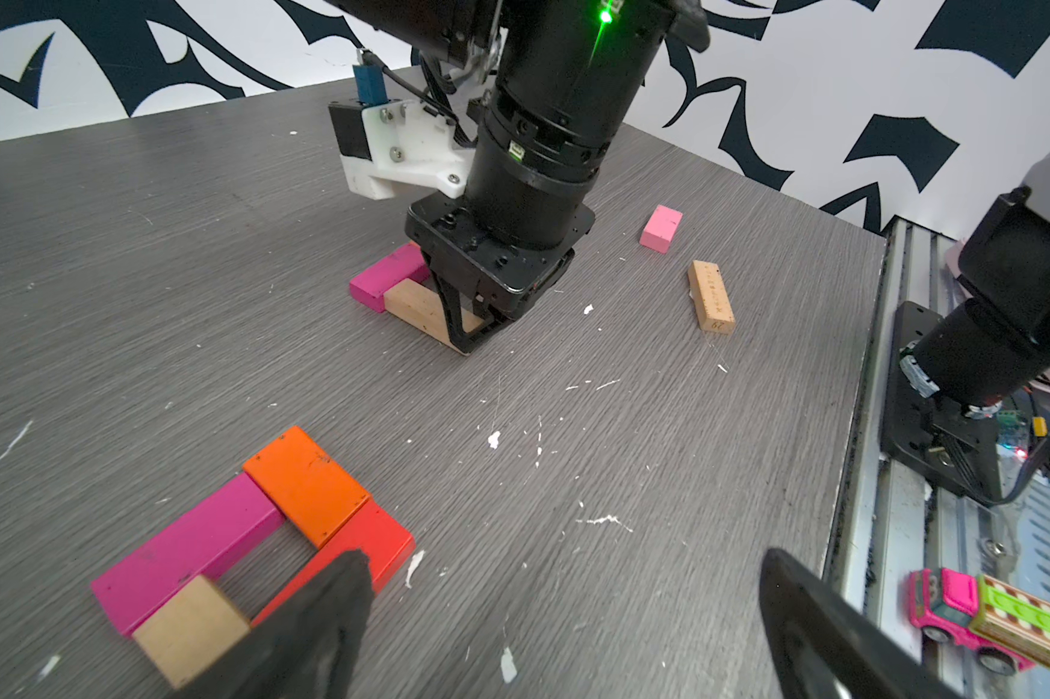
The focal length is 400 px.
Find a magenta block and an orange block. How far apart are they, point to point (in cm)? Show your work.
Magenta block: pixel (236, 517), depth ~ 18.6 cm
Orange block: pixel (297, 474), depth ~ 20.1 cm
Gap across the image ~ 2.3 cm
Depth gap = 20.1 - 18.6 = 1.5 cm
Straight-line distance = sqrt(gap across the image**2 + depth gap**2) = sqrt(2.3**2 + 1.5**2) = 2.7 cm
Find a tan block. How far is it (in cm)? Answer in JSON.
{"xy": [196, 625], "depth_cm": 15.9}
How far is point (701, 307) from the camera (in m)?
0.352
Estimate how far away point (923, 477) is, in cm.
27.9
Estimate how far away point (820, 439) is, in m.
0.290
